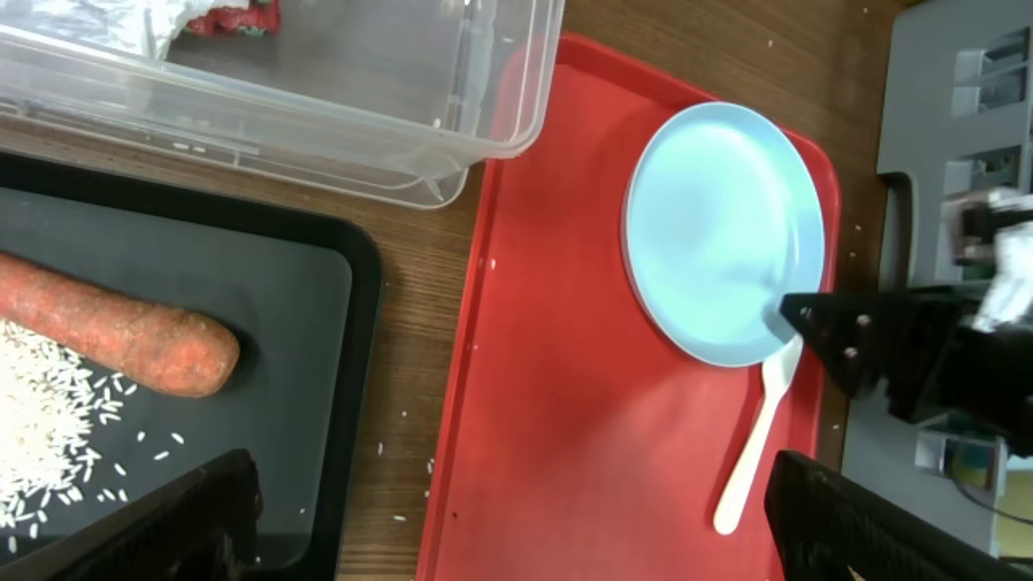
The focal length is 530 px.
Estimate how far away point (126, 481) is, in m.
0.24
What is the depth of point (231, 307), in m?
0.26
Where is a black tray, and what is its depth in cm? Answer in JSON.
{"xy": [291, 355], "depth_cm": 26.9}
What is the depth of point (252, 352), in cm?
26.1
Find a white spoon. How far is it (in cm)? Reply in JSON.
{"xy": [756, 436], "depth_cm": 38.3}
